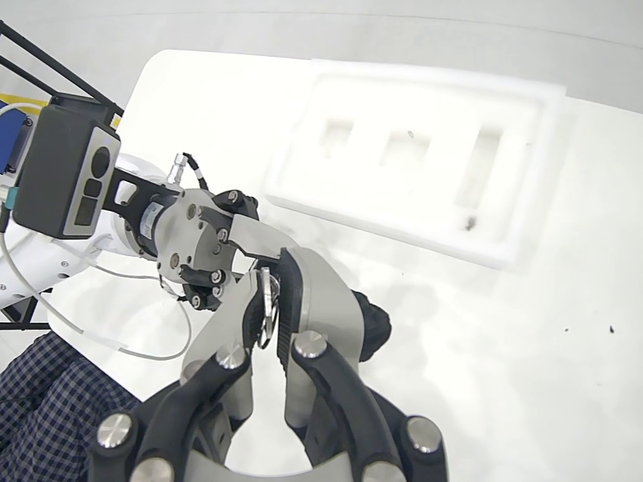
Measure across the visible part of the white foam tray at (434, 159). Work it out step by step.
Real size ≈ 29.9 cm
Opposite edges: (300, 111), (538, 180)
Size in the image = sqrt((538 - 300)^2 + (180 - 111)^2) = 248 px
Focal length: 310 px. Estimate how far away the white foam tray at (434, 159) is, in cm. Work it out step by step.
Depth = focal length * real size / size in the image = 310 * 29.9 / 248 = 37.4 cm
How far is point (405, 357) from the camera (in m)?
0.364
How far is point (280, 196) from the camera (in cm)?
41.2
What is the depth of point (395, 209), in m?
0.361
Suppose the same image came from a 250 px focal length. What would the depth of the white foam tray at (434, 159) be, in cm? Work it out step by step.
Depth = focal length * real size / size in the image = 250 * 29.9 / 248 = 30.1 cm
